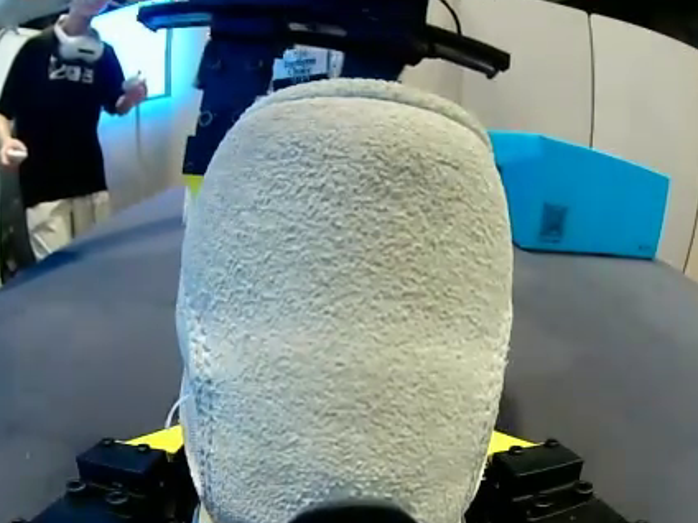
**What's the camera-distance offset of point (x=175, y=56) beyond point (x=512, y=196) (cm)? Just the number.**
112.7

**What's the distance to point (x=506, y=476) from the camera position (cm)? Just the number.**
6.3

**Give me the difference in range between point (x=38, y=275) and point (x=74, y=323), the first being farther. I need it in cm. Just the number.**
8.8

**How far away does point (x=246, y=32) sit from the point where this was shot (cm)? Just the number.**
10.2

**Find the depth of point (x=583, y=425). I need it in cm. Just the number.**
13.0

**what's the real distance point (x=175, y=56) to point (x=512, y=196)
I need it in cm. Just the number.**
195.9

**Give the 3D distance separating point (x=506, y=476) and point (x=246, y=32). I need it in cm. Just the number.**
15.7

